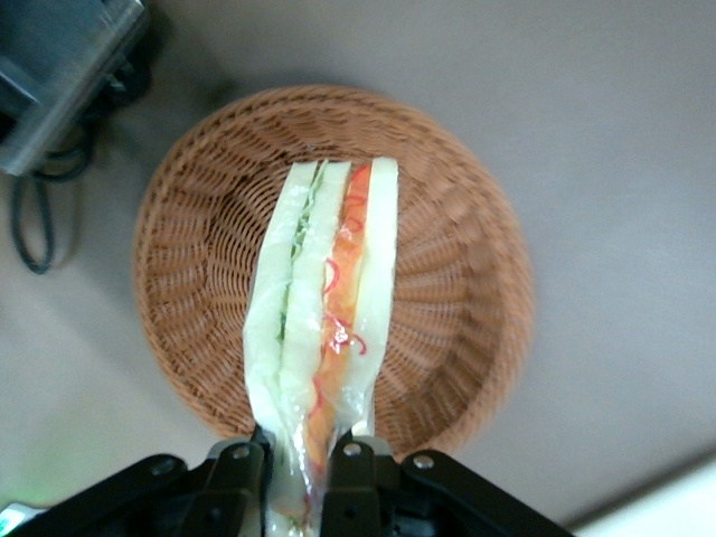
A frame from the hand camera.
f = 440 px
lens-to-surface at [11, 322] distance:
447 millimeters
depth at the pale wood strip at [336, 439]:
not visible
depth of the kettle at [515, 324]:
can't see any kettle
estimated depth of the surface at [5, 192]:
402 millimeters
